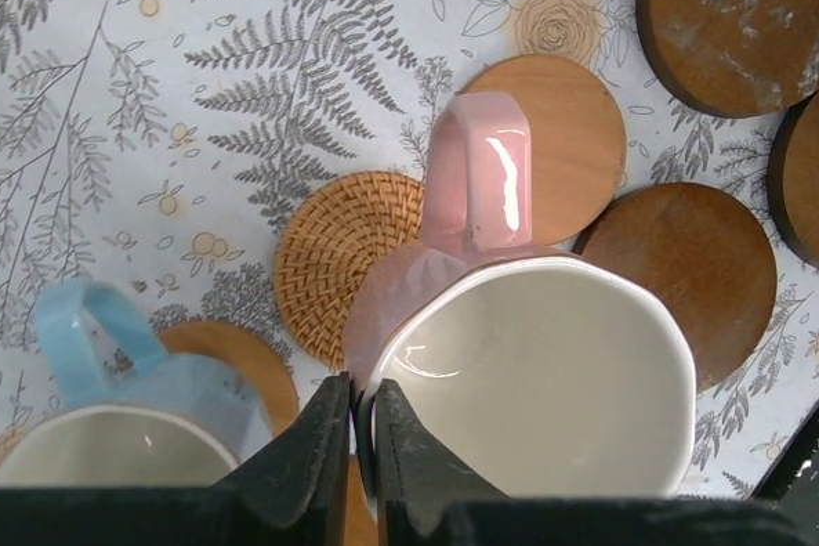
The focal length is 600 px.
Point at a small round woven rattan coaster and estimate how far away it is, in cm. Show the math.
Position in the image: (326, 257)
Opposite edges: (291, 334), (386, 171)
Apparent size = √((386 - 291)² + (334 - 171)²) = 189 px
True size ≈ 9.0 cm
Depth = focal length × true size / apparent size = 600 × 9.0 / 189 = 28.6 cm
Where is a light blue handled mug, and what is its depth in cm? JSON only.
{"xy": [129, 394], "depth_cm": 18.0}
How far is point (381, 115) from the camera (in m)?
0.28
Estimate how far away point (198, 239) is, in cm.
28.3
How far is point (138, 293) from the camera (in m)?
0.28
